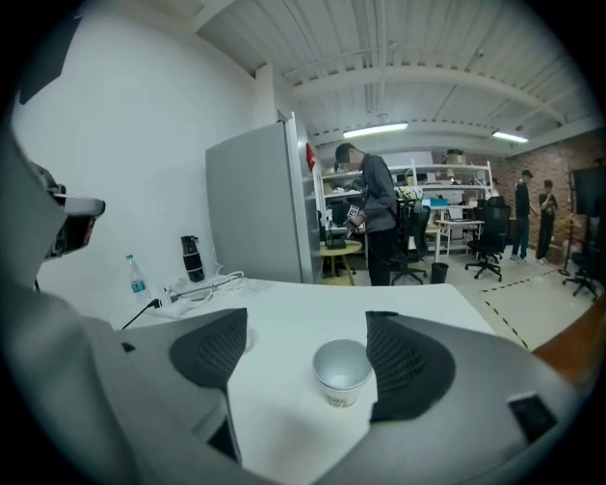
How far is pixel (406, 297) from me, looking through this camera? Roughly is fine. Answer: 15 inches
Please determine how far apart pixel (283, 189) and pixel (434, 198) are. Roughly is fine. Answer: 141 inches
does pixel (394, 272) sit closer to the lens than pixel (171, 278) does Answer: no
Judging by depth only, is pixel (377, 127) nearer to the viewer than pixel (283, 189)? Answer: no
Measure how far pixel (296, 154) and pixel (171, 278) are from each other. Roughly is fine. Answer: 34 inches
Determine the distance from pixel (377, 127) to pixel (394, 272). Roughly is fine. Answer: 100 inches
Work out how far pixel (434, 198) is from the camera's viewpoint. Roughly is fine. Answer: 97 inches
